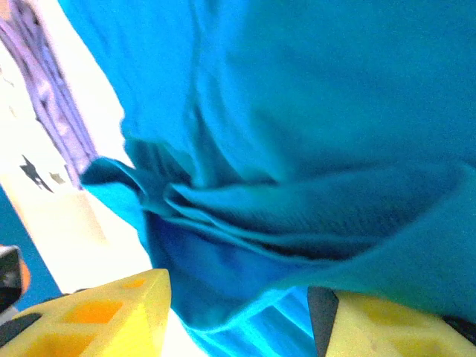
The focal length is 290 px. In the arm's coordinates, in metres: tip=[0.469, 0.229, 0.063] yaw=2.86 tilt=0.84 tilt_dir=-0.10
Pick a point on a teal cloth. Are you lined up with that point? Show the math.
Teal cloth: at (300, 133)
Going straight down, the gripper lands at: (278, 254)
Offset right in the picture ≈ -0.003 m
Offset up in the picture ≈ 0.043 m
Picture right, in the arm's axes = (cos(yaw), sin(yaw)) = (cos(2.86), sin(2.86)) = (-0.961, 0.278)
Picture up, in the arm's axes = (-sin(yaw), cos(yaw)) = (-0.278, -0.961)
Move = offset right * picture right + offset up * picture up = -0.003 * (-0.961, 0.278) + 0.043 * (-0.278, -0.961) = (-0.009, -0.042) m
New position = tip + move = (0.469, 0.229) + (-0.009, -0.042) = (0.460, 0.187) m
Distance to move = sqrt((-0.009)^2 + (-0.042)^2) = 0.043 m
Lined up (within 0.02 m)? 0.043 >= 0.02, so no
